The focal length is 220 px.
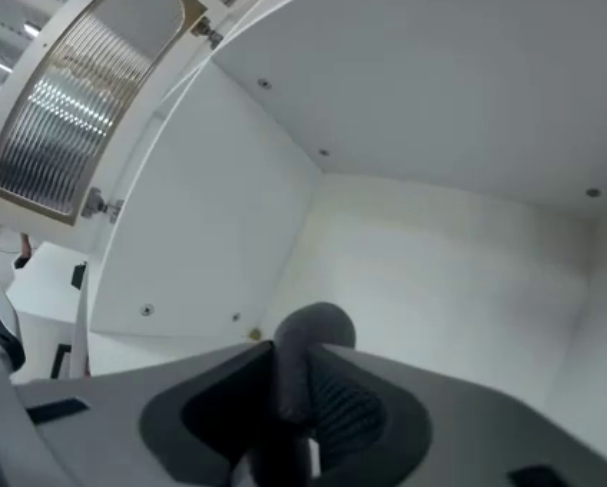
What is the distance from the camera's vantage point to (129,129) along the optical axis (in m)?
0.32

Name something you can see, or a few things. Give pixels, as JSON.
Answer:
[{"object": "cloth", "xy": [309, 331]}]

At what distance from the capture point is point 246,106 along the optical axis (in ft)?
0.71

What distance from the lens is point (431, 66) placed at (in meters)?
0.11

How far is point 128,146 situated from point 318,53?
0.41 meters

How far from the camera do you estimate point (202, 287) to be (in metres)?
0.25

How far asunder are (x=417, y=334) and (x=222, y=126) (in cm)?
31.5

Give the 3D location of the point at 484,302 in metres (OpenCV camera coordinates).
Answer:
(0.193, 0.064, 0.190)

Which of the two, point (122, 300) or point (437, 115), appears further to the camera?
point (122, 300)

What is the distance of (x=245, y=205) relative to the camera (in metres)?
0.26

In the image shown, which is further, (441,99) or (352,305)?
(352,305)

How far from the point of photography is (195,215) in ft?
0.71

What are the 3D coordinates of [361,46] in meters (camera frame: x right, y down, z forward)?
(0.042, -0.136, 0.115)

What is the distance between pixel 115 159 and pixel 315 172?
15.32 inches

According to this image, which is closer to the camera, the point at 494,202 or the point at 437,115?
the point at 437,115

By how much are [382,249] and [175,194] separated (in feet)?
0.82

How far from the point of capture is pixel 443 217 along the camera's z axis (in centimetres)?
23.5

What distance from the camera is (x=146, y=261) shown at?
187 millimetres
